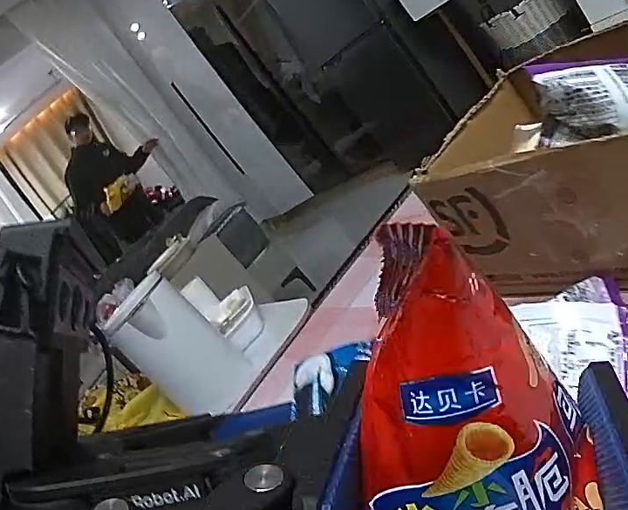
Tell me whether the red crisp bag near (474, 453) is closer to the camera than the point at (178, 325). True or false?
true
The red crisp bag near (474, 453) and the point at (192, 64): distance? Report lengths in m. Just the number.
3.79
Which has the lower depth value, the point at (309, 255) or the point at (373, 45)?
point at (373, 45)
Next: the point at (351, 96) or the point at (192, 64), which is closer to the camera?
point at (351, 96)
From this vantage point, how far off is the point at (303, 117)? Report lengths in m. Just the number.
3.38
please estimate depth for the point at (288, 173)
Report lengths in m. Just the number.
3.74
